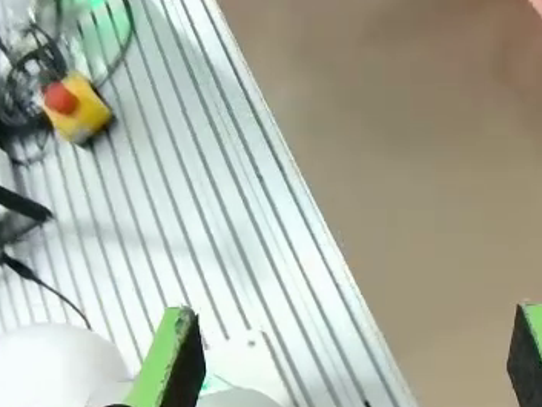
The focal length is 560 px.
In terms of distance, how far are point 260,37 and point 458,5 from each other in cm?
22.4

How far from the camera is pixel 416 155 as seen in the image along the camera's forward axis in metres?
0.525

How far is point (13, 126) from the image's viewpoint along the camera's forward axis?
2.767ft

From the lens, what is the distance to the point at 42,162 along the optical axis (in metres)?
0.834

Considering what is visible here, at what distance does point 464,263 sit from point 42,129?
26.59 inches

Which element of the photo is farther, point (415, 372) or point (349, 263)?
point (349, 263)

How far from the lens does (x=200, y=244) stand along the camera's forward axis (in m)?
0.717

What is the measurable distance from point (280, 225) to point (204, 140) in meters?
0.164

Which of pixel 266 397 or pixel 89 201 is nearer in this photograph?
pixel 266 397

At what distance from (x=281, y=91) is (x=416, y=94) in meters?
0.143

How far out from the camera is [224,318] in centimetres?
68.3

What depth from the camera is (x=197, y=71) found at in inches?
30.95

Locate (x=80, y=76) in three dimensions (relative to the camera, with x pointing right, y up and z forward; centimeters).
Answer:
(-28.4, 18.3, 77.3)

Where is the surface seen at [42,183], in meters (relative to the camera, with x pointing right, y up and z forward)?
(-0.360, 0.027, 0.824)

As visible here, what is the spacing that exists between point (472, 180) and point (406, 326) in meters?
0.152

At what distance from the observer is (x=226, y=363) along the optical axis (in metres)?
0.661

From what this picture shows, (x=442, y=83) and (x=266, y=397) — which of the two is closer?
(x=442, y=83)

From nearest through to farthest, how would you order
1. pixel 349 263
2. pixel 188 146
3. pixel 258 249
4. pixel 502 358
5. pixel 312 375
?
1. pixel 502 358
2. pixel 349 263
3. pixel 312 375
4. pixel 258 249
5. pixel 188 146

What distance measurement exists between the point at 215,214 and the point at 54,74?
385 mm

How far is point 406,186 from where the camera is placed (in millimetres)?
521

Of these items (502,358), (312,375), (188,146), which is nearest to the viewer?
(502,358)

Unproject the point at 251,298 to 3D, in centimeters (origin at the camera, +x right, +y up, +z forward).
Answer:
(-2.6, -11.7, 68.0)

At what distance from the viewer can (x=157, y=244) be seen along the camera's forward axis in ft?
2.411
